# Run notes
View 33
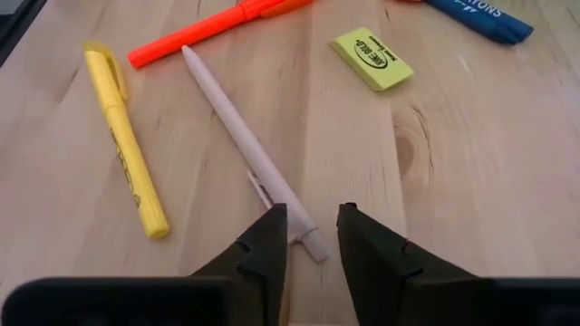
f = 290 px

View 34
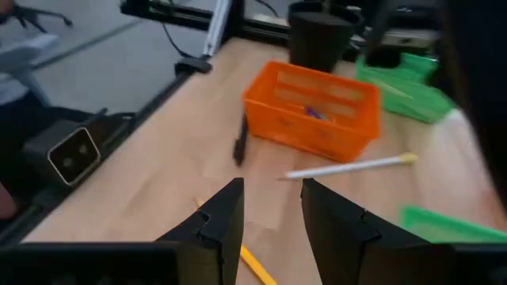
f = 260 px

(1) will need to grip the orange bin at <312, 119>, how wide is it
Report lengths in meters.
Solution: Just about 0.150 m.
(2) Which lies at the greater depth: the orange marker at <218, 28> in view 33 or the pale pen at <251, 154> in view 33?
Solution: The orange marker is the farther one.
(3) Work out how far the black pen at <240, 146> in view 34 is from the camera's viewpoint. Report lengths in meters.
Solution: Somewhere near 0.297 m.
